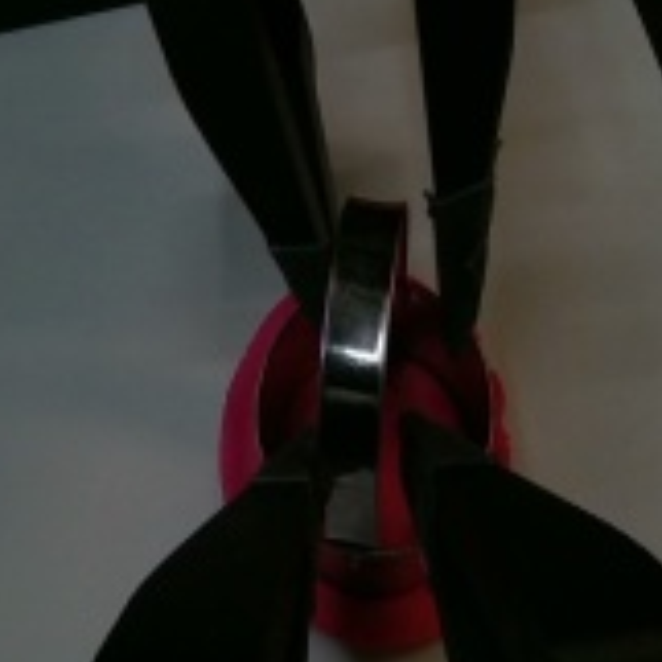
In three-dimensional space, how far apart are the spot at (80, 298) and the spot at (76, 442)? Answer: 0.031 m
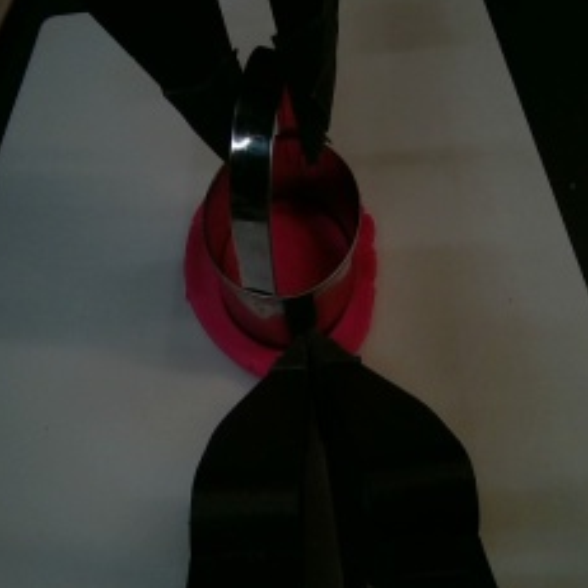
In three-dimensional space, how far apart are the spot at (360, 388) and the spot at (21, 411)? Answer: 0.116 m
